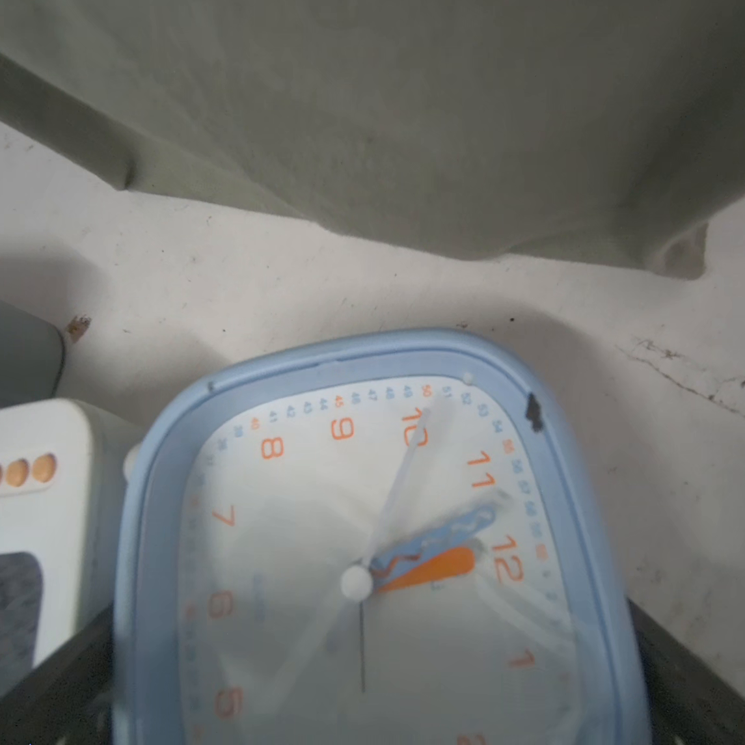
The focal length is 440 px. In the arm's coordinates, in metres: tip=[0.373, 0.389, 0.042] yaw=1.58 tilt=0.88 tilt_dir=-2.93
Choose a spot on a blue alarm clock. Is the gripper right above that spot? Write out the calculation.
Blue alarm clock: pixel (366, 538)
Going straight down, the gripper lands at: (334, 613)
Gap right in the picture ≈ 0.009 m
Gap up in the picture ≈ 0.015 m
Picture right, in the arm's axes = (cos(yaw), sin(yaw)) = (cos(1.58), sin(1.58)) = (-0.009, 1.000)
Picture up, in the arm's axes = (-sin(yaw), cos(yaw)) = (-1.000, -0.009)
Move = gap right × picture right + gap up × picture up = 0.009 × (-0.009, 1.000) + 0.015 × (-1.000, -0.009) = (-0.015, 0.009) m
Goal = tip + move = (0.373, 0.389) + (-0.015, 0.009) = (0.358, 0.398) m
Length of the move = √((-0.015)² + 0.009²) = 0.017 m
Lined up (within 0.02 m)? 0.017 < 0.02, so yes
